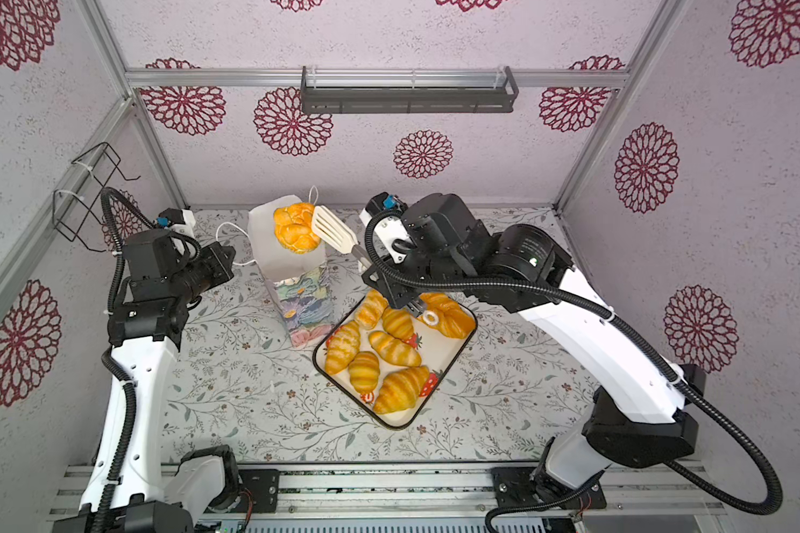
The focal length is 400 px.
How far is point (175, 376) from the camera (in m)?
0.90
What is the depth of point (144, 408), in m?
0.44
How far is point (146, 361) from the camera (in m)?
0.47
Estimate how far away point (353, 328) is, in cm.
94.7
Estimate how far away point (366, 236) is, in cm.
47.6
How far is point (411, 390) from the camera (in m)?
0.84
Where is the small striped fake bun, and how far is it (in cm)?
(364, 366), 87.3 cm
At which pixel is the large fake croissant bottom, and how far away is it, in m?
(400, 391), 0.830 m
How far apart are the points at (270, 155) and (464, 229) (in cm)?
83.1
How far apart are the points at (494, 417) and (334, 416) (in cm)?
33.9
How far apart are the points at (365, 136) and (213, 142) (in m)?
0.42
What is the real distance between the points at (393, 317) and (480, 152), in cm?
54.9
